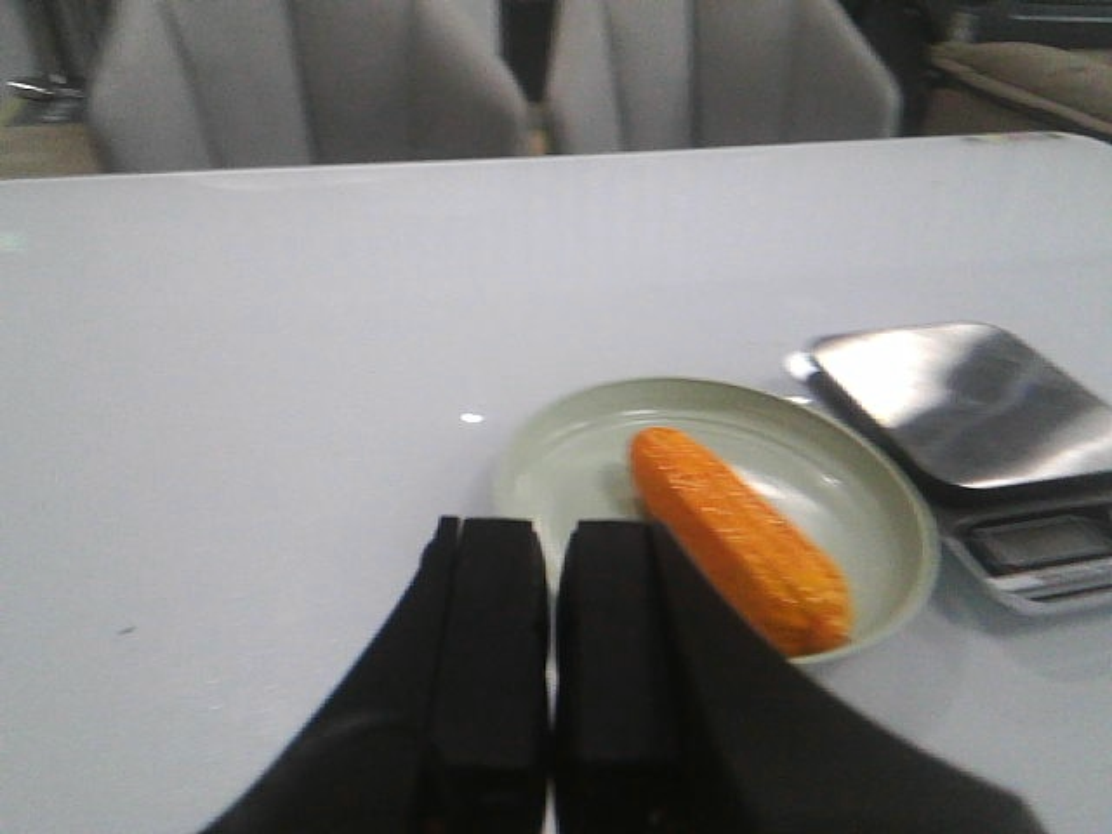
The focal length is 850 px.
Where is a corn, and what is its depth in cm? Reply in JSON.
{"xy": [770, 572], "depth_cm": 33.7}
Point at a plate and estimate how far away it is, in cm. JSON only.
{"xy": [562, 476], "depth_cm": 43.2}
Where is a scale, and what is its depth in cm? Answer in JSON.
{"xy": [1001, 442], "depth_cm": 42.6}
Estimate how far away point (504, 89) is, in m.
1.044
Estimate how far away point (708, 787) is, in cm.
6.8
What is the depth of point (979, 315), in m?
0.623
